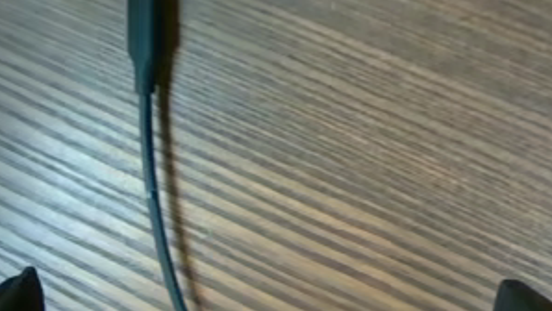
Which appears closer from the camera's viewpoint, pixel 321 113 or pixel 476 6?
pixel 476 6

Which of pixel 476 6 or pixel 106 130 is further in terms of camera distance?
pixel 106 130

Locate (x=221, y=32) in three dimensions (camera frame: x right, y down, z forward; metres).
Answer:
(-0.016, -0.037, 0.177)

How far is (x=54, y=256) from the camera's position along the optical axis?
22.1 cm

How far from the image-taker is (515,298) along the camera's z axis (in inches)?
3.52

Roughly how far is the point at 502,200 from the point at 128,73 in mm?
118

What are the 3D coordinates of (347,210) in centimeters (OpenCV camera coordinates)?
(2.1, 1.6, 18.3)

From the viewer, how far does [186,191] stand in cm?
19.7

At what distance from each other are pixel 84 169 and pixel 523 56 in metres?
0.14

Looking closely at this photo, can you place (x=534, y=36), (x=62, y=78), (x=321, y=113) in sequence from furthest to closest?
1. (x=62, y=78)
2. (x=321, y=113)
3. (x=534, y=36)

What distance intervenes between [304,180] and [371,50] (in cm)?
4.4

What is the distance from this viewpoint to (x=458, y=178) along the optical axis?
171 millimetres

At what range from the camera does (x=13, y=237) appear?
22.4cm

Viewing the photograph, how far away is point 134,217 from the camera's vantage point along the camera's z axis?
0.21 meters

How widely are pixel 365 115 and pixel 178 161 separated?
0.204 feet

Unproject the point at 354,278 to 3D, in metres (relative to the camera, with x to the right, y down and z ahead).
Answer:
(0.024, 0.037, 0.190)

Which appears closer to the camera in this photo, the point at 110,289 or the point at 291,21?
the point at 291,21

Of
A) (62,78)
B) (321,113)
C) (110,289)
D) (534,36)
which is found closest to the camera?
(534,36)

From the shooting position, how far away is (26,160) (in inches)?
8.32

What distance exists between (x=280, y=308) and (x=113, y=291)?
6.1 cm

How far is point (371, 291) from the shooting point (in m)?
0.19

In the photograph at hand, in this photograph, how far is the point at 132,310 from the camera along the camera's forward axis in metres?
0.22

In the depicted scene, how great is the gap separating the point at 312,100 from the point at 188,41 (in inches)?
1.66
